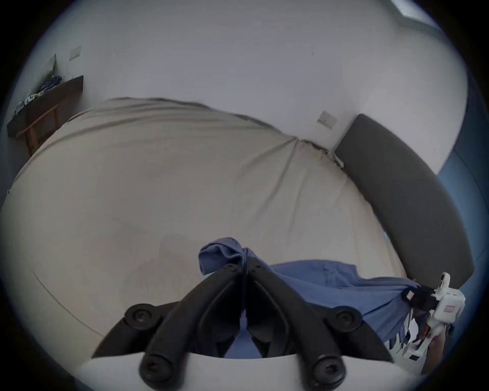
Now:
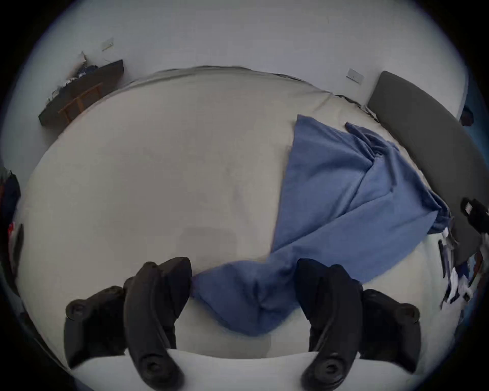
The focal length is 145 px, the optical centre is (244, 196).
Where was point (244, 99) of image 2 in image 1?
[157, 217]
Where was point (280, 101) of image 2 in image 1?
[207, 211]
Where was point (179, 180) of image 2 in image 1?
out of view
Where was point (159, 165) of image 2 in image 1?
out of view
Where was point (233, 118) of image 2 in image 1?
[134, 278]
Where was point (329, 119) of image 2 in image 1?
[271, 229]
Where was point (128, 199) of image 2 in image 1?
out of view
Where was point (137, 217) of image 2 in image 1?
out of view
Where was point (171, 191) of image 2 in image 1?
out of view
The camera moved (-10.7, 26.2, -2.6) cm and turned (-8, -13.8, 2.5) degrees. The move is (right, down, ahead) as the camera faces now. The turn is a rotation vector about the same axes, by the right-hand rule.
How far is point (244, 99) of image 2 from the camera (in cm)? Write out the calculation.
Same point in image 1: (157, 217)
Lens distortion: too large to triangulate
Depth by eye ≈ 32.2 cm
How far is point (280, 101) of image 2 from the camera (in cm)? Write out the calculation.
Same point in image 1: (207, 211)
Lens distortion: too large to triangulate
Depth by eye ≈ 35.0 cm
